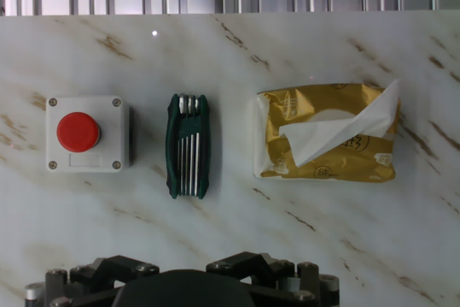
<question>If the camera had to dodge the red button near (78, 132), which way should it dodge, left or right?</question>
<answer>right</answer>
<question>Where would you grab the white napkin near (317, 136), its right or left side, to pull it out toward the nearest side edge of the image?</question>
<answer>right</answer>
